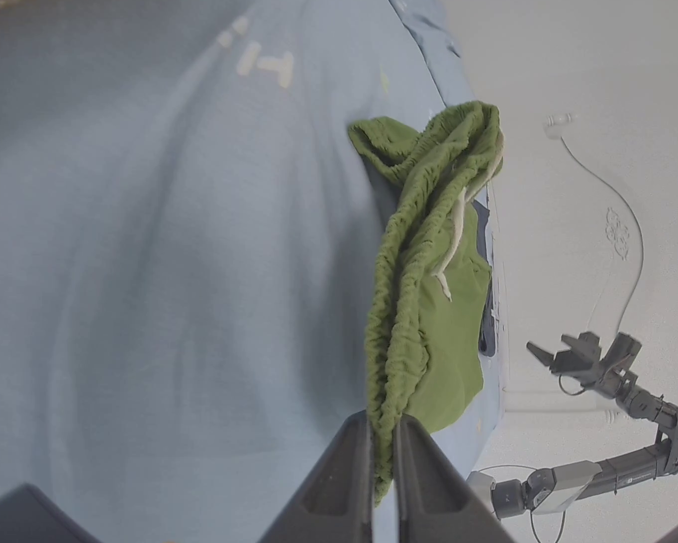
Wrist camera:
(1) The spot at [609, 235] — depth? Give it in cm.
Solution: about 67.6 cm
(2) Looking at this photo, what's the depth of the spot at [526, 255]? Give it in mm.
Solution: about 887 mm
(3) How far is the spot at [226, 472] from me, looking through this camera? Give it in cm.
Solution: about 8.8 cm
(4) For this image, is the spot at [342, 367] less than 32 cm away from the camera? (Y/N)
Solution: Y
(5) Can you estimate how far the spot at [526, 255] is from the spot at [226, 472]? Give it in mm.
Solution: about 1150 mm
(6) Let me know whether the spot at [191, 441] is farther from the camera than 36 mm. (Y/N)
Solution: Y
